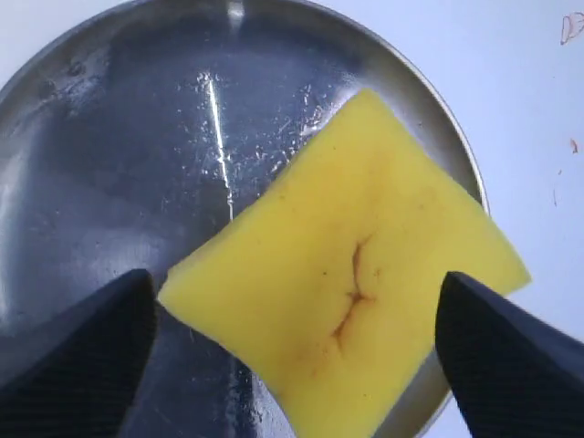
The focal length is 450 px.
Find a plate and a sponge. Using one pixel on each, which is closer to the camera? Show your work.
Plate: pixel (110, 165), depth ≈ 23.2 cm
Sponge: pixel (356, 284), depth ≈ 18.5 cm
Compare the depths: 18.5 < 23.2
Closer: sponge
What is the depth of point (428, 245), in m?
0.185
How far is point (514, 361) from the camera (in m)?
0.084
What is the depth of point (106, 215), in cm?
23.2
